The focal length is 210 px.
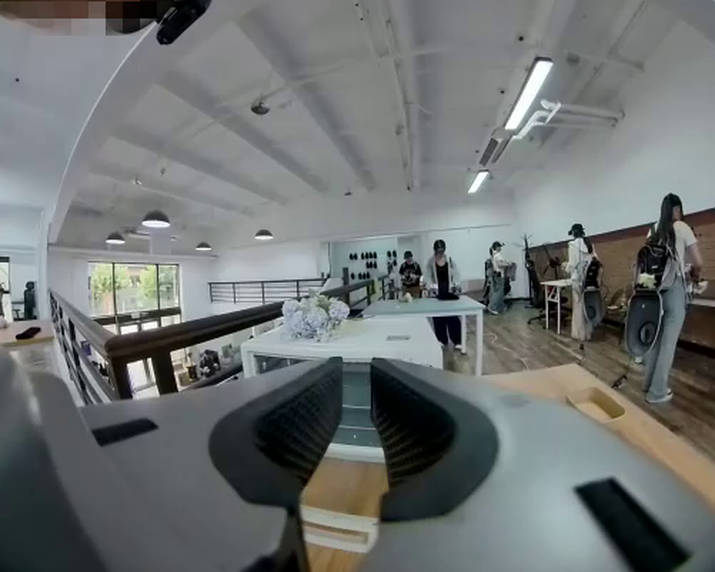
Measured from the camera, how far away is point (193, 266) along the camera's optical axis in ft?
21.367

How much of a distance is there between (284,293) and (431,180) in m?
5.341

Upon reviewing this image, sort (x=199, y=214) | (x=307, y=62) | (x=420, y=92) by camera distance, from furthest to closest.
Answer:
(x=199, y=214) → (x=420, y=92) → (x=307, y=62)

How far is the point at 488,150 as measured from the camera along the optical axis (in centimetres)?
267.2

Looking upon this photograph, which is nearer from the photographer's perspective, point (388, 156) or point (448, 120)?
point (448, 120)

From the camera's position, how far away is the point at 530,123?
1793 millimetres

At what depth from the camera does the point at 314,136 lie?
341.6cm

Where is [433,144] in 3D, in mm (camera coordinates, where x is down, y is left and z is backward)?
(-2786, -1531, -3611)

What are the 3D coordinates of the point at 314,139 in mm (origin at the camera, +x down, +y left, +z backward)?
(-2804, 836, -3520)

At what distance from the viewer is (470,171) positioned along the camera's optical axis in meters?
4.624

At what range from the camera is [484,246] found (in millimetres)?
5193

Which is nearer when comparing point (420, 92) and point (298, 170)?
point (420, 92)

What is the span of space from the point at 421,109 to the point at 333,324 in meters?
3.480

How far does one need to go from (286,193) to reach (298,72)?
14.474ft

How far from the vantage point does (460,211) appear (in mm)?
5236

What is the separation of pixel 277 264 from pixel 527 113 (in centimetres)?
656.7

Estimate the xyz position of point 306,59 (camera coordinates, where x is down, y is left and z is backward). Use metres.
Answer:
(-2.635, 0.619, -1.679)

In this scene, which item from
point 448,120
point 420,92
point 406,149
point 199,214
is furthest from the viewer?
point 199,214

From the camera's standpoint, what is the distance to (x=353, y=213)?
19.054ft

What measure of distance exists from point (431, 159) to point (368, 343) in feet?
16.512

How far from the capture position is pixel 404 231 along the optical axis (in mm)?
5613

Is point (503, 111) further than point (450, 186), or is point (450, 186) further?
point (450, 186)

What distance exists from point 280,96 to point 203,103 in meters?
1.252
